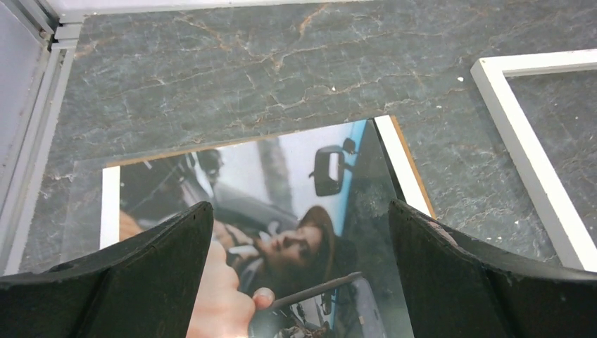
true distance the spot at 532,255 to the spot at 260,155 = 10.8 inches
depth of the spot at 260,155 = 12.2 inches
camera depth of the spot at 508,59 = 14.3 inches
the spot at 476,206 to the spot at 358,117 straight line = 5.9 inches
